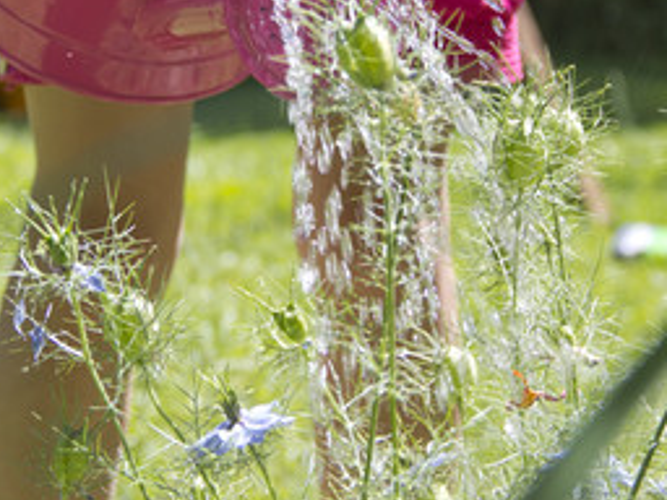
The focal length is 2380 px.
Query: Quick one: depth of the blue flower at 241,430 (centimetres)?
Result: 91.5 centimetres
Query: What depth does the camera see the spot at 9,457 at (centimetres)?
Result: 124.6 centimetres
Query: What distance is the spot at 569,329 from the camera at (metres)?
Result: 0.913 metres
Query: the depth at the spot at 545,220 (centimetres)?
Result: 92.8 centimetres
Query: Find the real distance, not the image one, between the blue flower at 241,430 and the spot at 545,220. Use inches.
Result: 5.7 inches
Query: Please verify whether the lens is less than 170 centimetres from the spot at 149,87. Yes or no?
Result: yes
